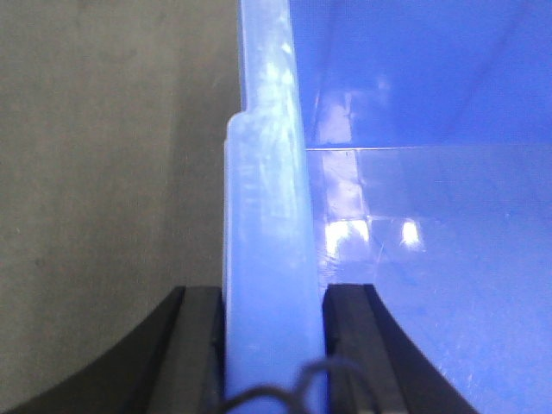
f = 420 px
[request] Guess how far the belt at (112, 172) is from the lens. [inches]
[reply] about 18.3 inches
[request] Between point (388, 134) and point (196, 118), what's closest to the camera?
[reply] point (388, 134)
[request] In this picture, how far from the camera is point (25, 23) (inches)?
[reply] about 22.2 inches
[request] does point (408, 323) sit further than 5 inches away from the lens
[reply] yep
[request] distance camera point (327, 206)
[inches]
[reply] about 12.0 inches
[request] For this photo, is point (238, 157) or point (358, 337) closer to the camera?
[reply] point (358, 337)
